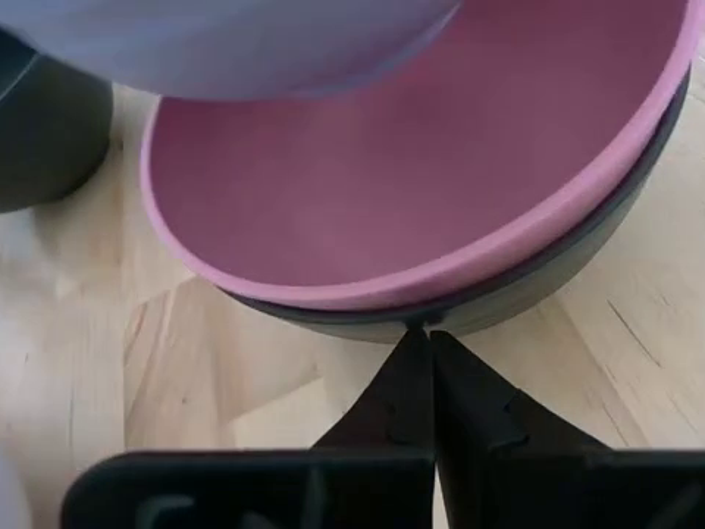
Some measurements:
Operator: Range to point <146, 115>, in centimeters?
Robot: 33.2 centimeters
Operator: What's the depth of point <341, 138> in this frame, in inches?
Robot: 6.9 inches
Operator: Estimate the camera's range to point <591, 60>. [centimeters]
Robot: 13.4 centimeters
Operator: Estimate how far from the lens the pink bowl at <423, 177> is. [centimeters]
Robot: 17.0 centimeters
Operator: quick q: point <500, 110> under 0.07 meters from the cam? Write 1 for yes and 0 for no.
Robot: 0
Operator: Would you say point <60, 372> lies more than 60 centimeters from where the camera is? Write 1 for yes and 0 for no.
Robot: 0
